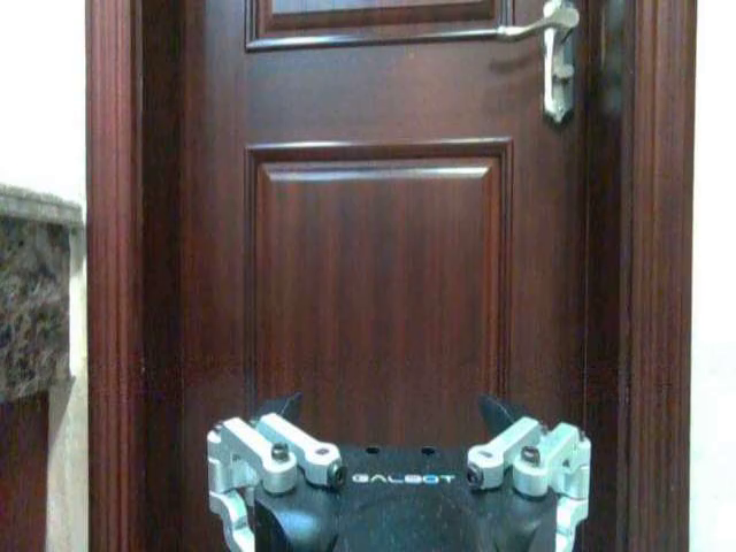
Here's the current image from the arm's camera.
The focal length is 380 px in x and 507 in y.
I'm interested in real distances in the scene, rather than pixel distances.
The spot at column 546, row 85 and the spot at column 644, row 270 sit about 261 mm from each other.
In this image, the depth of the spot at column 413, row 329 is roughly 622 mm.
The spot at column 168, row 504 appears at a camera distance of 619 mm.
Looking through the camera, the spot at column 262, row 245 is about 643 mm away.
From where the picture was taken, the spot at column 89, row 82 is about 547 mm away.
The distance from the camera to the spot at column 32, row 82 is 567 mm.
With the spot at column 644, row 270 set to zero depth, the spot at column 546, row 85 sits at 112 mm.
